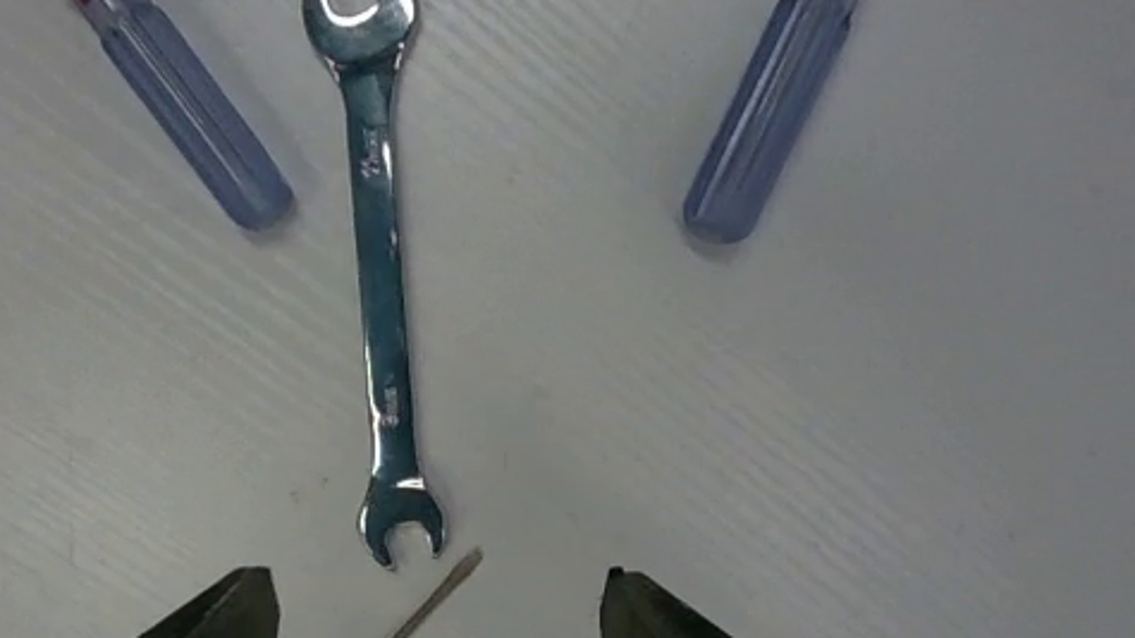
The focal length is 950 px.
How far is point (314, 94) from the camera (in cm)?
20.5
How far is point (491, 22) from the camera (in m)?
0.200
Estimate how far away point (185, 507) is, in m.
0.224
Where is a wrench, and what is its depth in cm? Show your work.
Pixel: (364, 44)
Endpoints: (360, 14), (415, 525)
Span in pixels = sqrt((415 - 360)^2 + (525 - 14)^2) = 514 px
True span ≈ 11.3 cm
Distance from the camera = focal length * true span / span in pixels = 950 * 11.3 / 514 = 20.9 cm
